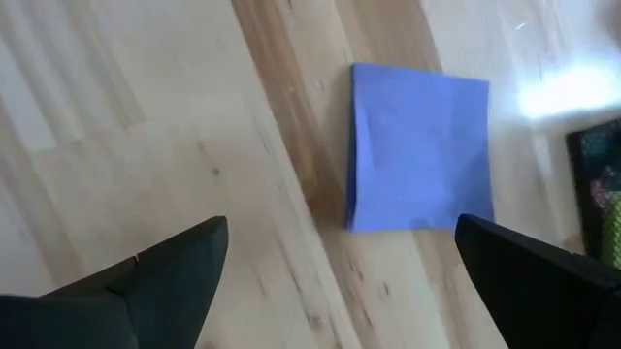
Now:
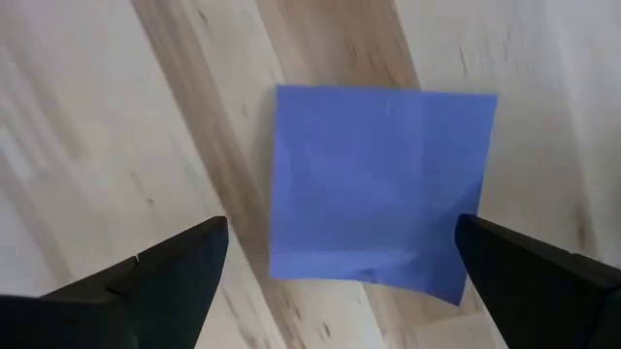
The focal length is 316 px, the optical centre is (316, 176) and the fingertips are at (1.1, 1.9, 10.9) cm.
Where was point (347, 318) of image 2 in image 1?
[402, 270]
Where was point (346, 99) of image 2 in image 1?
[401, 78]
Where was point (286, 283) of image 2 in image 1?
[351, 245]
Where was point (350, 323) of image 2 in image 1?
[405, 275]
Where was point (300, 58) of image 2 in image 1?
[365, 45]
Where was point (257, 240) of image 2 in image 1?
[327, 203]
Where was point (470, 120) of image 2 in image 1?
[476, 98]
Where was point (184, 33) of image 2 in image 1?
[271, 11]
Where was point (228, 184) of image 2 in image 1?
[302, 150]
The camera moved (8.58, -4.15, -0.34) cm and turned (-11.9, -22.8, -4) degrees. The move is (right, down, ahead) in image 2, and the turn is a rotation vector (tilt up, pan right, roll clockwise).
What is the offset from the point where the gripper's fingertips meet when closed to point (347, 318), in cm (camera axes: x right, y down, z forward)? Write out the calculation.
In image 1: (402, 270)
Lens distortion: small
Without the rotation = (402, 270) rotated by (11.9, 22.8, 4) degrees = (548, 225)
Parallax in x = 548 - 347 = 201 px
Pixels from centre = 548 - 316 = 232 px
Depth = (focal length * move right - pixels from centre * move ahead) / parallax = (316 * 8.58 - 232 * (-0.34)) / 201 = (2711.28 - (-78.88)) / 201 = 2790.16 / 201 = 13.9 cm
Right of the camera = (x - centre x) * depth / focal length = (347 - 316) * 13.9 / 316 = 1.4 cm
Down from the camera = (y - centre y) * depth / focal length = (318 - 176) * 13.9 / 316 = 6.2 cm
From the fingertips = (right, down, depth) - fingertips = (1.4, 6.2, 13.9) - (1.1, 1.9, 10.9) = (0.3, 4.3, 3.0) cm
Would closing now pinch that exact spot? no
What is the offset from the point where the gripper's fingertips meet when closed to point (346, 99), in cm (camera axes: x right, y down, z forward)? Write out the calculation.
In image 1: (401, 78)
Lens distortion: small
Without the rotation = (401, 78) rotated by (11.9, 22.8, 4) degrees = (595, -23)
Parallax in x = 595 - 346 = 249 px
Pixels from centre = 595 - 316 = 279 px
Depth = (focal length * move right - pixels from centre * move ahead) / parallax = (316 * 8.58 - 279 * (-0.34)) / 249 = (2711.28 - (-94.86)) / 249 = 2806.14 / 249 = 11.3 cm
Right of the camera = (x - centre x) * depth / focal length = (346 - 316) * 11.3 / 316 = 1.1 cm
Down from the camera = (y - centre y) * depth / focal length = (99 - 176) * 11.3 / 316 = -2.8 cm
From the fingertips = (right, down, depth) - fingertips = (1.1, -2.8, 11.3) - (1.1, 1.9, 10.9) = (0.0, -4.7, 0.4) cm
Would closing now pinch that exact spot? no
